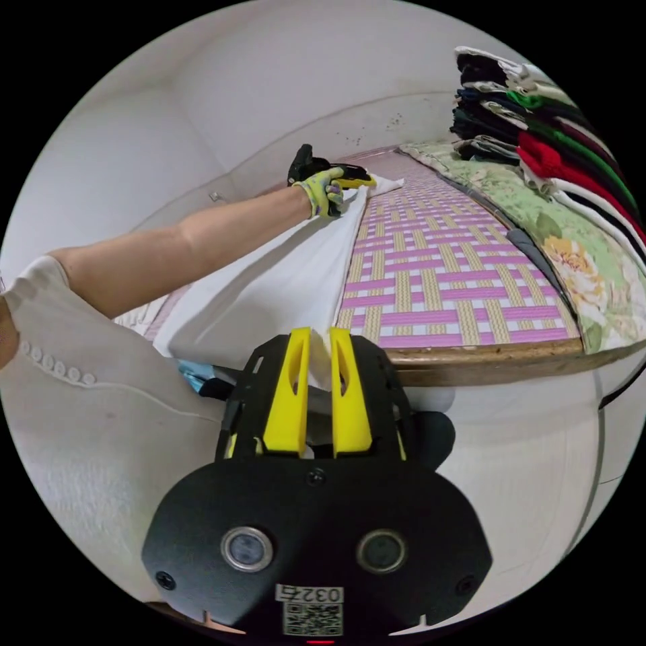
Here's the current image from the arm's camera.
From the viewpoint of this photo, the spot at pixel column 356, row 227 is 0.340 m away.
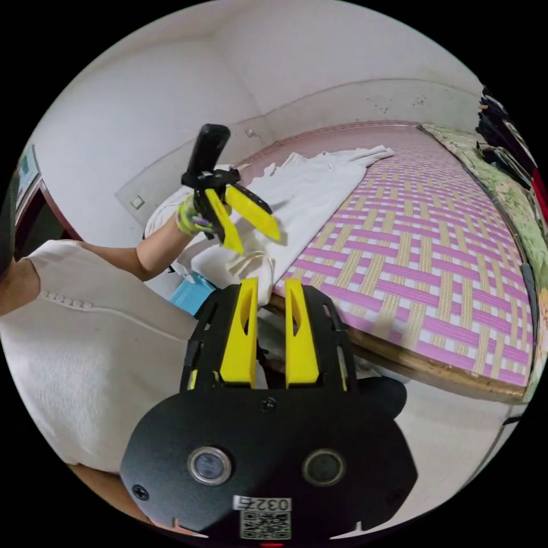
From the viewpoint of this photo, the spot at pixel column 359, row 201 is 0.224 m away.
